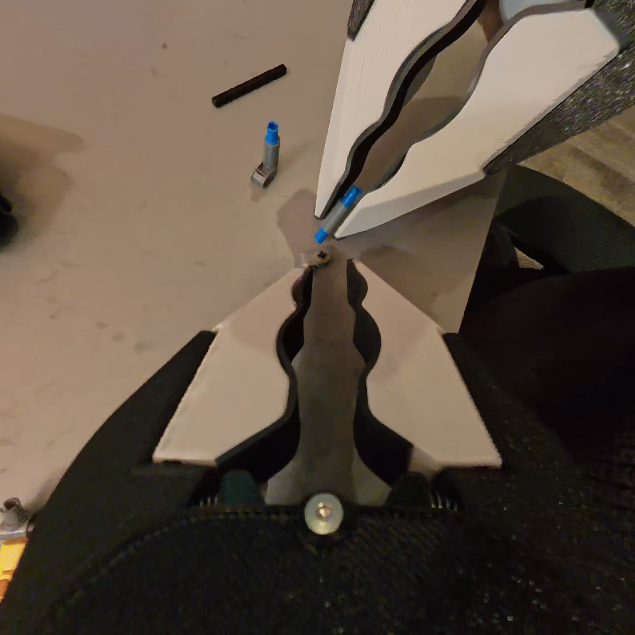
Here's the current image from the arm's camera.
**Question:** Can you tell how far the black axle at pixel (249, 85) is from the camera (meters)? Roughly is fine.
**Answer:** approx. 0.17 m

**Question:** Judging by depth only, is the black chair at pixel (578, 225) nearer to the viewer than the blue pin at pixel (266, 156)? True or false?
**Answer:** false

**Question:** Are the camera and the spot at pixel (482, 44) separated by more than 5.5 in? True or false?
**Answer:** true

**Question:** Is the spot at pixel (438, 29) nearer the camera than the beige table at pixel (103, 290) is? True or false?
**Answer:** true

